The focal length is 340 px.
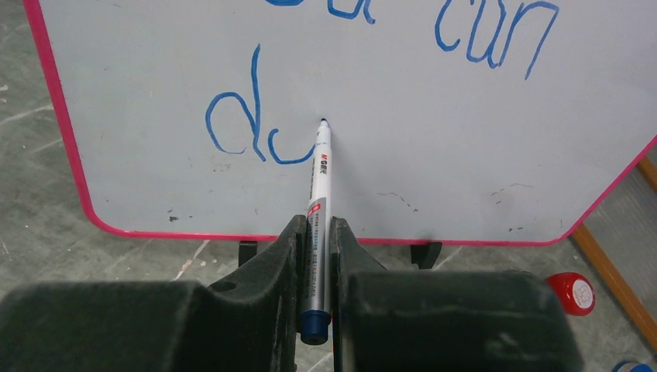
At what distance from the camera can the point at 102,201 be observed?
8.40 inches

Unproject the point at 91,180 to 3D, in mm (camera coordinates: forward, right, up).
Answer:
(204, -149, 2)

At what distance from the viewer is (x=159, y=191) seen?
0.217 meters

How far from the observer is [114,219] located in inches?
8.82

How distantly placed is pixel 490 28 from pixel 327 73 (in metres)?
0.095

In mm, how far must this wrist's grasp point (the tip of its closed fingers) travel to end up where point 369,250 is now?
166

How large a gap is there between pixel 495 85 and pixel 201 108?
0.588 ft

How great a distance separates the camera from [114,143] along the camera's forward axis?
192 mm

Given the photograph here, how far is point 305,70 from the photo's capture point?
0.185 meters

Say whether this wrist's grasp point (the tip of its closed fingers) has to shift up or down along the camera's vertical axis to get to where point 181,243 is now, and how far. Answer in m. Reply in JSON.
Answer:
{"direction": "down", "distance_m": 0.028}

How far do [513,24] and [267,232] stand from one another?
0.210 m

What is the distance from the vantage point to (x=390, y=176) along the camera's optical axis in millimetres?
245

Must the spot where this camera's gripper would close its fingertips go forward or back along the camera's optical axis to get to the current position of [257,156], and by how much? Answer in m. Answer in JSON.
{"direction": "forward", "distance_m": 0.065}

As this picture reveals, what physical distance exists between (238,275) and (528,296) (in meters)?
0.071

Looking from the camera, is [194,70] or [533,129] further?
[533,129]

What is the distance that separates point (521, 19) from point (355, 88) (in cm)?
10.1

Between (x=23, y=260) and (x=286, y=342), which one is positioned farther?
(x=23, y=260)

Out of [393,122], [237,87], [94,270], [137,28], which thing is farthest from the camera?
[94,270]

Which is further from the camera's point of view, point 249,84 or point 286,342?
point 249,84

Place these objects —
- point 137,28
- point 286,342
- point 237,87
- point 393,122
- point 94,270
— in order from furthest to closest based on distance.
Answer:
point 94,270 → point 393,122 → point 237,87 → point 137,28 → point 286,342

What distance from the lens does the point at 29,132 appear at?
25.0 cm

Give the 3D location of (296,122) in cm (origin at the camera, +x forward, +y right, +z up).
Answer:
(20.4, -2.3, 3.7)

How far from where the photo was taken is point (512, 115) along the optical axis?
22.9cm

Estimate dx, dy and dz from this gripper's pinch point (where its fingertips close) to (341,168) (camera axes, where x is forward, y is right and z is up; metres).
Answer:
(0.083, 0.010, 0.030)

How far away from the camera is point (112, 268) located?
243 mm

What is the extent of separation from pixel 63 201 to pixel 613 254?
552 millimetres

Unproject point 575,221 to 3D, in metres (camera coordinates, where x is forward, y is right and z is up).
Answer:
(0.323, 0.233, -0.036)
